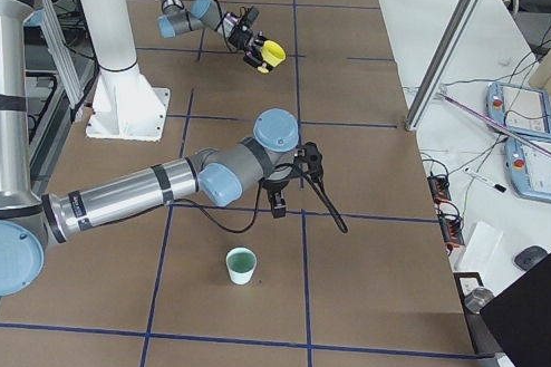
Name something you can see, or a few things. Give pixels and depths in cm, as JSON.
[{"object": "black computer mouse", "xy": [527, 257], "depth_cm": 123.2}, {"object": "black laptop", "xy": [538, 324], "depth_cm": 83.0}]
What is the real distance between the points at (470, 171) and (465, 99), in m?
0.419
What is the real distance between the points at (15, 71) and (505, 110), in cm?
177.6
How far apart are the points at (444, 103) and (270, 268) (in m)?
1.135
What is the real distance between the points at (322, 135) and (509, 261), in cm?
69.9
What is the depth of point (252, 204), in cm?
125.9
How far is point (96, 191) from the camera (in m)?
0.767
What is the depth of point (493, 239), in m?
1.292
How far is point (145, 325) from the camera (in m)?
1.037
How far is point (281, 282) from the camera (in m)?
1.107
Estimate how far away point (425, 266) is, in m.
1.134
